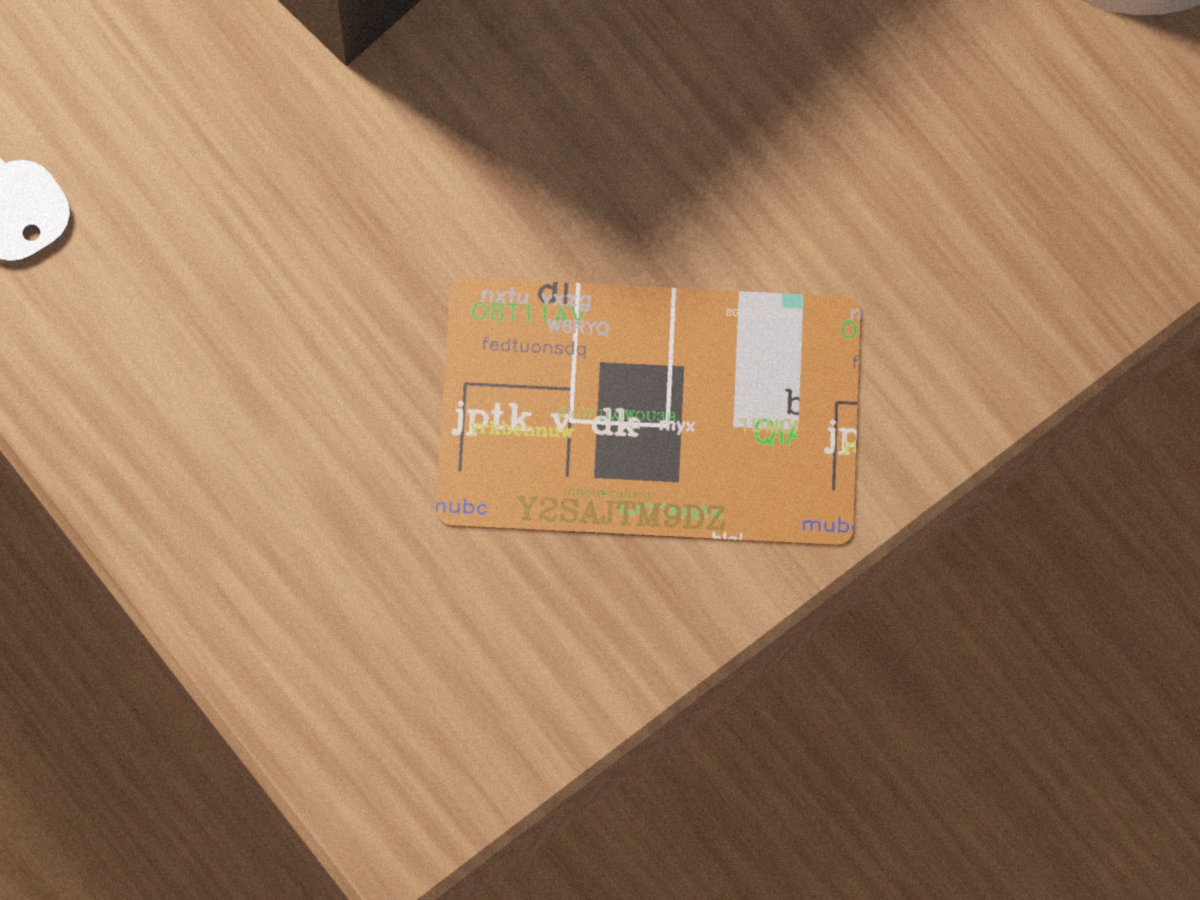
From the camera, how far is the spot at (617, 517)?
approx. 86.6 cm
Depth reading at the card near (649, 411)?
approx. 87.3 cm
Looking at this photo, what's the depth of the spot at (725, 354)?
approx. 87.7 cm
Which is closer to where the photo was taken from, the spot at (835, 520) or the spot at (1061, 593)?
the spot at (835, 520)
Based on this photo, what's the distance between the spot at (835, 520) and the card near (649, 411)?
approx. 4.5 cm
